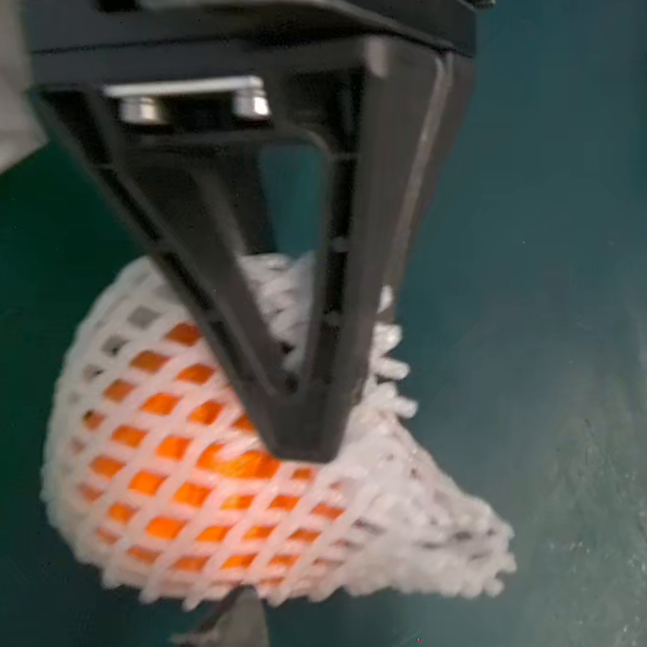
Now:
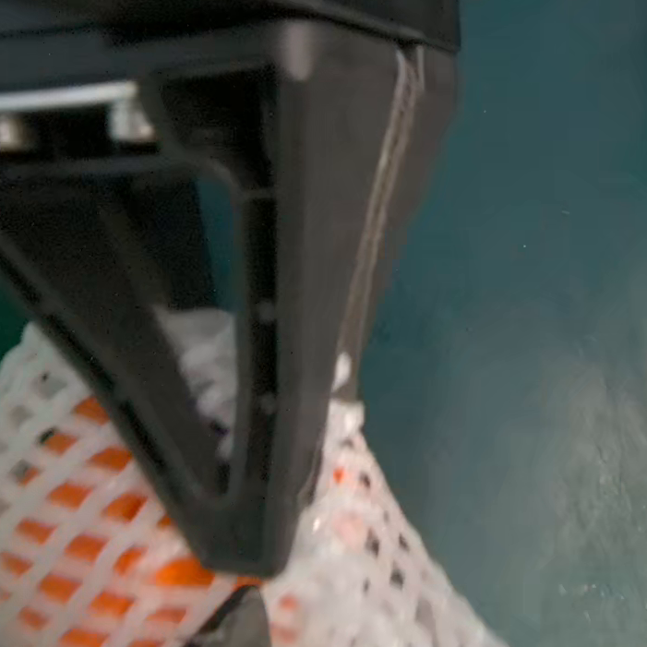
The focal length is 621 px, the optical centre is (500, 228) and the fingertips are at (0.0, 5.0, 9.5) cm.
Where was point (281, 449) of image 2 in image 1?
[341, 357]
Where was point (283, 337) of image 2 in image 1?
[351, 265]
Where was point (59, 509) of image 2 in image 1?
[152, 416]
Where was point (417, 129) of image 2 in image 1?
[446, 114]
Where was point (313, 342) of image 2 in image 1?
[370, 272]
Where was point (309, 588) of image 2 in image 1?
[356, 469]
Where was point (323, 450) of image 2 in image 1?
[369, 360]
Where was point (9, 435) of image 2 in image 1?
[105, 361]
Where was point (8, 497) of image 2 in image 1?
[105, 410]
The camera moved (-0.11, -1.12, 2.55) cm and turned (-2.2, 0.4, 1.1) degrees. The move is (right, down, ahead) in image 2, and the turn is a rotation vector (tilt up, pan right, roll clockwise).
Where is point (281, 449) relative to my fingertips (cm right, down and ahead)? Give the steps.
In image 1: (341, 357)
Lens distortion: small
Corrected for the turn = (341, 357) rotated by (2.2, -0.4, -1.1) degrees = (340, 336)
Disparity in y = 336 - 449 = -113 px
Pixels from centre = 336 - 228 = 108 px
Depth = (focal length × move down - pixels from centre × move ahead) / disparity = (621 × (-1.12) - 108 × 2.55) / (-113) = (-695.52 - 275.4) / (-113) = -970.92 / (-113) = 8.6 cm
Right of the camera ≈ -3.0 cm
Down from the camera ≈ 2.8 cm
Offset = (right, down, depth) - fingertips = (-3.0, 2.8, 8.6) - (0.0, 5.0, 9.5) = (-3.0, -2.2, -0.9) cm
Between the fingers? no
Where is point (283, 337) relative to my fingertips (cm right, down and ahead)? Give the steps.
In image 1: (351, 265)
Lens distortion: small
Corrected for the turn = (351, 265) rotated by (2.2, -0.4, -1.1) degrees = (347, 244)
Disparity in y = 244 - 337 = -93 px
Pixels from centre = 244 - 228 = 16 px
Depth = (focal length × move down - pixels from centre × move ahead) / disparity = (621 × (-1.12) - 16 × 2.55) / (-93) = (-695.52 - 40.8) / (-93) = -736.32 / (-93) = 7.9 cm
Right of the camera = (x - centre x) × depth / focal length = (283 - 500) × 7.9 / 621 = -2.8 cm
Down from the camera = (y - centre y) × depth / focal length = (337 - 228) × 7.9 / 621 = 1.4 cm
Offset = (right, down, depth) - fingertips = (-2.8, 1.4, 7.9) - (0.0, 5.0, 9.5) = (-2.8, -3.6, -1.6) cm
Between the fingers? no
